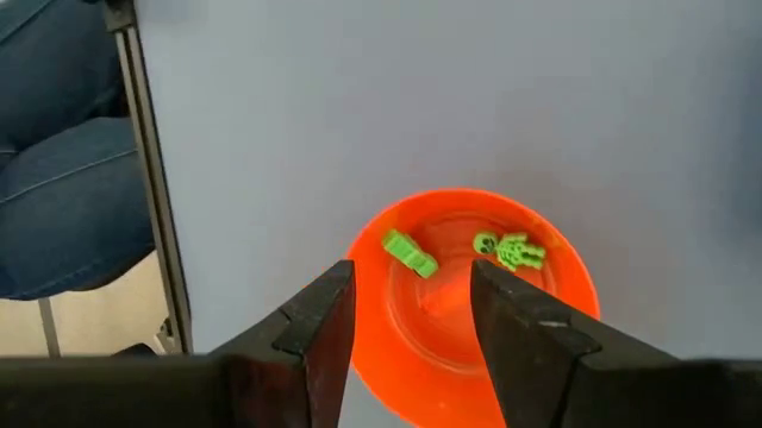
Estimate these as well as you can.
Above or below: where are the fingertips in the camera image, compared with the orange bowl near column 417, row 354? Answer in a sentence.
In the camera image, the fingertips are above the orange bowl near column 417, row 354.
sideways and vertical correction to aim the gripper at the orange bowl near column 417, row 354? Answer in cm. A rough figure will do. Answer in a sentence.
Slide 1 centimetre to the right and 10 centimetres down.
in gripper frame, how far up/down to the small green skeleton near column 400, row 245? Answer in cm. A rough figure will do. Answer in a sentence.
The TCP, moving up or down in the gripper's frame to center on the small green skeleton near column 400, row 245, needs to go 3 centimetres down.
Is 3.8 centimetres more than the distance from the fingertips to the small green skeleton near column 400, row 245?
no
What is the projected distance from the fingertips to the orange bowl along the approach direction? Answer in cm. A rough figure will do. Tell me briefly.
Roughly 8 centimetres ahead of the tips.
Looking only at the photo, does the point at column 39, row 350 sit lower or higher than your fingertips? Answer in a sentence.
In the photo, the point at column 39, row 350 appears lower than the fingertips.
